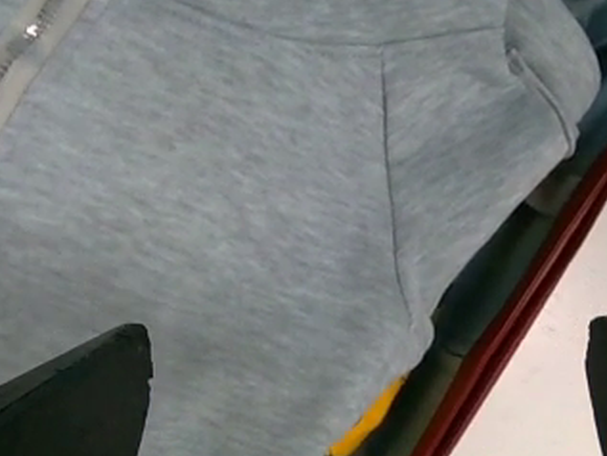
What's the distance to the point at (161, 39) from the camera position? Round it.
28 cm
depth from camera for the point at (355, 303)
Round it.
31 cm
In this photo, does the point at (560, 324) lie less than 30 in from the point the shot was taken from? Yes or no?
yes
